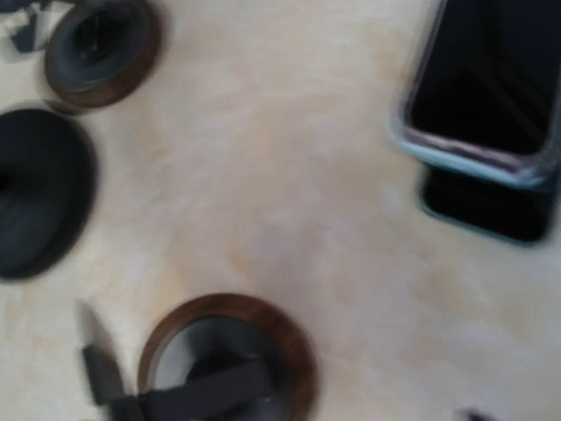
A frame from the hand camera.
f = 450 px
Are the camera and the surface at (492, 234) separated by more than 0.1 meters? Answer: Yes.
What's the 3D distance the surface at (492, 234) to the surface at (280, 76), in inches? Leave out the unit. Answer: 5.6
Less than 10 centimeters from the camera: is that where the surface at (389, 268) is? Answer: No.
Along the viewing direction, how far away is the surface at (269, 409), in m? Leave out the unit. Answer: 0.200
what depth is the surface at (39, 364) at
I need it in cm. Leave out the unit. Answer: 23.3
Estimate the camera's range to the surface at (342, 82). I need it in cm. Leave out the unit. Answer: 24.3
